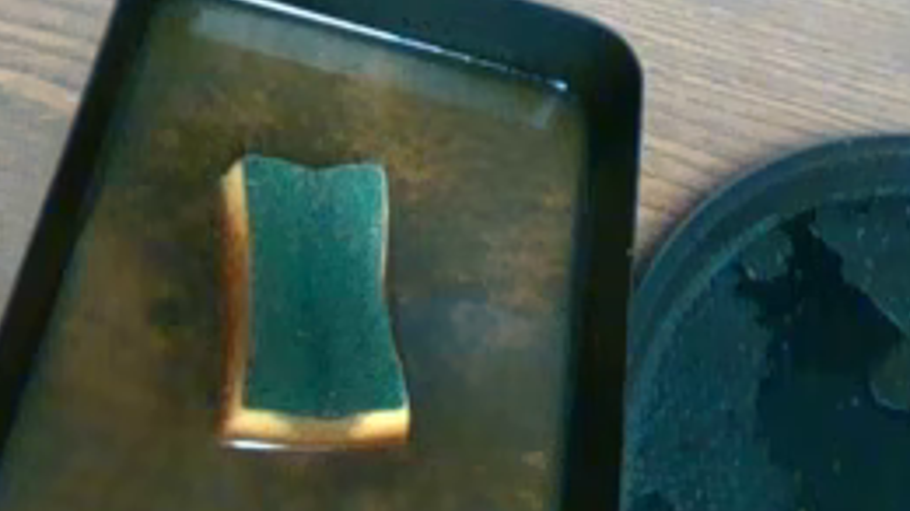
<question>After spinning the image half a turn, is the green sponge on the left-hand side?</question>
<answer>no</answer>
<question>If the image centre were the origin and the x-axis pointed left, would the green sponge's x value be negative or positive?</question>
<answer>positive</answer>
